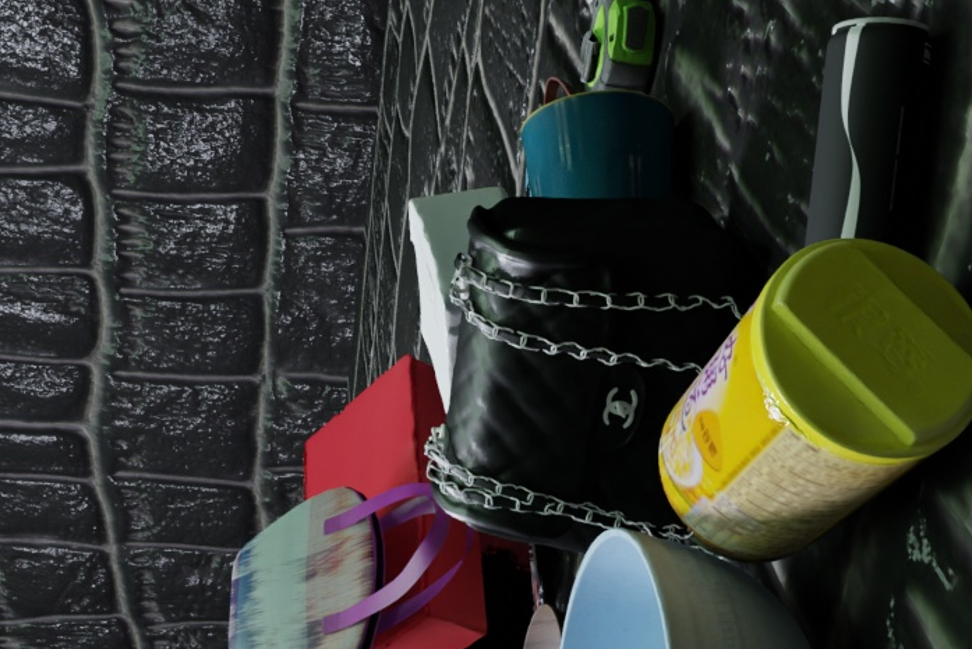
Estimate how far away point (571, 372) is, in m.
0.49
